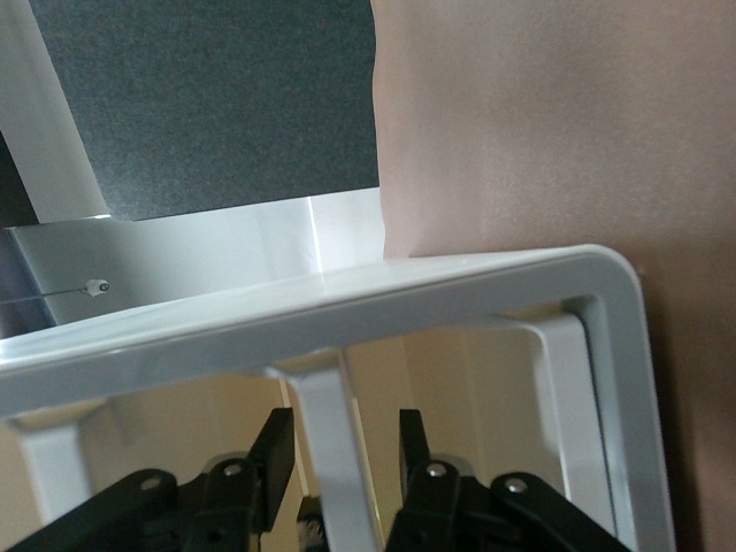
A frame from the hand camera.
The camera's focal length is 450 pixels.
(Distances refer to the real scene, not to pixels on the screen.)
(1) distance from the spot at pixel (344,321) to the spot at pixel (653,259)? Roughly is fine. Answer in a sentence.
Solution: A string stretched from the spot at pixel (344,321) to the spot at pixel (653,259) would measure 9 cm.
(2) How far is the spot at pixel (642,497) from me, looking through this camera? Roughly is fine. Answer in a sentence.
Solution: The spot at pixel (642,497) lies at roughly 12 cm from the camera.
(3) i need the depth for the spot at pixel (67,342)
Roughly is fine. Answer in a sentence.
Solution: From where the picture was taken, the spot at pixel (67,342) is about 14 cm away.
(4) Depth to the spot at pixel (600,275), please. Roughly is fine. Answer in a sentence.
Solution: The range from the camera to the spot at pixel (600,275) is 12 cm.
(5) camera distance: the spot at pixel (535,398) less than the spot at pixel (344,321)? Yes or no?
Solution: no
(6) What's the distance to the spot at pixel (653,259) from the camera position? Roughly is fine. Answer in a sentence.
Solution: Looking through the camera, the spot at pixel (653,259) is about 12 cm away.
